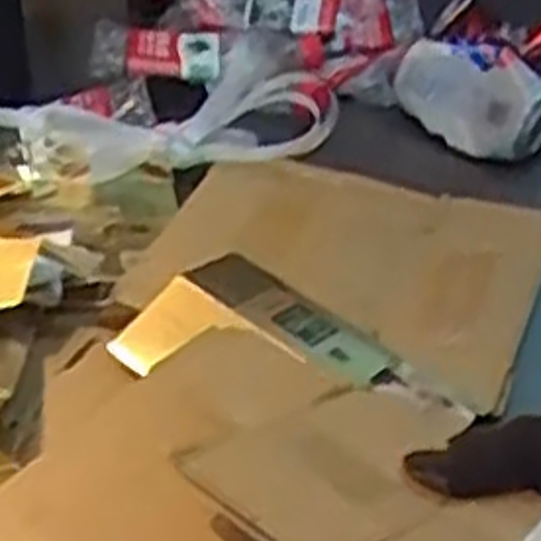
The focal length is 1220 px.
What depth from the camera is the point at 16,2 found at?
149.8 centimetres

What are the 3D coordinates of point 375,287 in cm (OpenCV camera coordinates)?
(8.0, 1.3, 94.5)

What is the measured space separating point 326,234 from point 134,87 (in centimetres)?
28.8

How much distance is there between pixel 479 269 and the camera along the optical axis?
0.98 meters

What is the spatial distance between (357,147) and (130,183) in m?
0.22

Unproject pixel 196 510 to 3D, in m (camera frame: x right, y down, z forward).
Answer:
(-0.030, 0.098, 0.495)

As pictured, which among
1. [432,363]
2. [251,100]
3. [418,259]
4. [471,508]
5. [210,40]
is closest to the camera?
[471,508]

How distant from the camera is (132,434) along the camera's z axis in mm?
528

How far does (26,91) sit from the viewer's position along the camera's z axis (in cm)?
168.9

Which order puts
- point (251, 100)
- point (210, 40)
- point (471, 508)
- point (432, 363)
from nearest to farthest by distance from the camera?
point (471, 508) → point (432, 363) → point (251, 100) → point (210, 40)

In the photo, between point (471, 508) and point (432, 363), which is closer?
point (471, 508)

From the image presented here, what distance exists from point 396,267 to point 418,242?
50 millimetres

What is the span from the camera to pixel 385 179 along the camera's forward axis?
1116mm

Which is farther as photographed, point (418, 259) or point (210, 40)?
point (210, 40)

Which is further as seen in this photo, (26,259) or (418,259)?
(418,259)

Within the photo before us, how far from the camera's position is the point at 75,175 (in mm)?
1091

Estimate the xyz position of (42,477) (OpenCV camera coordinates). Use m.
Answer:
(-0.097, 0.088, 0.514)

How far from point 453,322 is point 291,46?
0.42m

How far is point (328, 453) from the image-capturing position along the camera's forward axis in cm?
51.6

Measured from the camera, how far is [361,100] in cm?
122.5

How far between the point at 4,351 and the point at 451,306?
1.103 ft

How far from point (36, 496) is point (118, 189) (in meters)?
0.59

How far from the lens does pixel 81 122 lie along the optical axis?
44.03 inches
